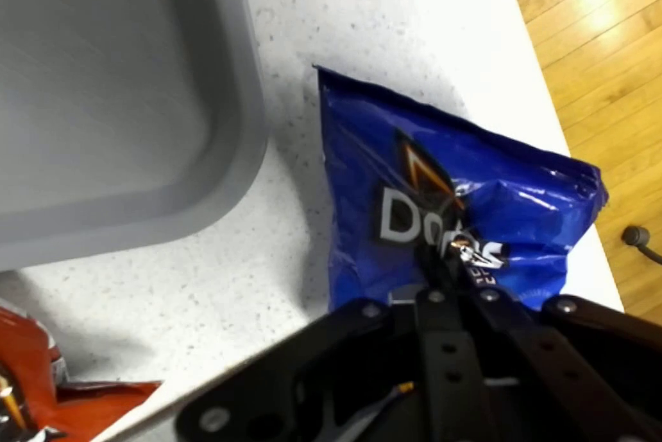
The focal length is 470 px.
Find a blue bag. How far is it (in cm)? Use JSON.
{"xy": [439, 184], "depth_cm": 15.3}
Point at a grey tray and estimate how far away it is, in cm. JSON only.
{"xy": [103, 129], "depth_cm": 18.9}
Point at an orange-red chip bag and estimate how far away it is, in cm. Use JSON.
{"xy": [11, 418], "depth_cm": 17.6}
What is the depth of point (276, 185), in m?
0.214
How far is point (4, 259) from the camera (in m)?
0.193
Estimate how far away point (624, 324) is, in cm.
11.0
